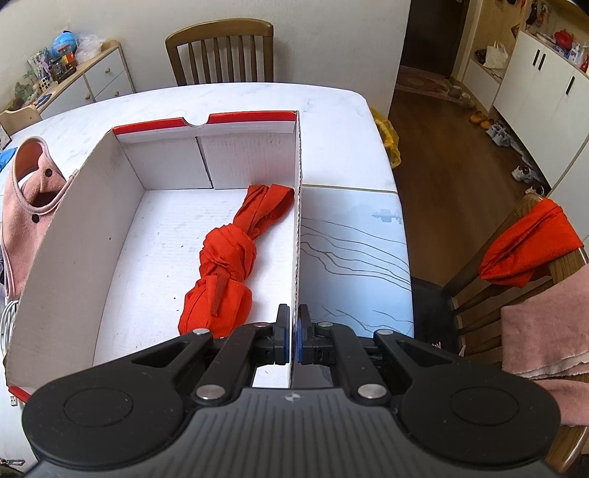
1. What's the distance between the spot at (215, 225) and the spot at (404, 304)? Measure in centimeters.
roughly 21.2cm
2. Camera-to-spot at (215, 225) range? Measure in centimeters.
I'd say 29.1cm.
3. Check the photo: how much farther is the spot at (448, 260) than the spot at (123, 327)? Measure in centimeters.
It's 85.1cm farther away.
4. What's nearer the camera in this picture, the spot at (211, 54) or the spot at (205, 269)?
The spot at (205, 269) is closer to the camera.
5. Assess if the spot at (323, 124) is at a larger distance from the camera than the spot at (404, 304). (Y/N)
Y
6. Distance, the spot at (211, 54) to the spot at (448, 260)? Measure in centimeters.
Close to 135.8cm.
